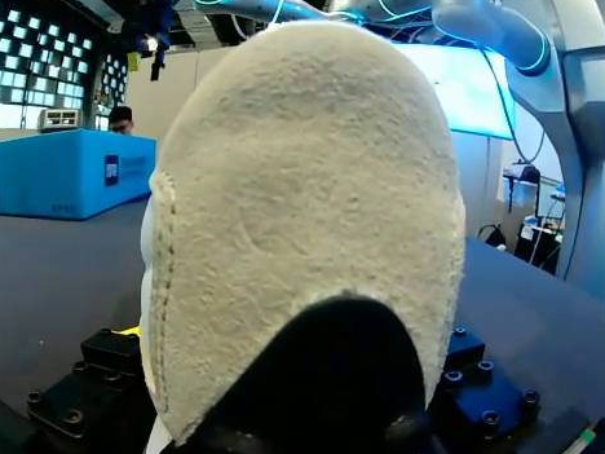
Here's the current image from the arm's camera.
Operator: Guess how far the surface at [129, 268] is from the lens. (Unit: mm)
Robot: 207 mm, roughly.
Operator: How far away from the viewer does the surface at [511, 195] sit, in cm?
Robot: Close to 224.4 cm.
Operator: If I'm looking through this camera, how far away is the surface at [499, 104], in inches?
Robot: The surface at [499, 104] sits about 53.4 in away.
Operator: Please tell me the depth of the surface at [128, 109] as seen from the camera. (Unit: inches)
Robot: Roughly 59.3 in from the viewpoint.
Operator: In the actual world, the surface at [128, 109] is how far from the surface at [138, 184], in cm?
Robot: That's roughly 147.3 cm.
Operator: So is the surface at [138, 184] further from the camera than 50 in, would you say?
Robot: nope
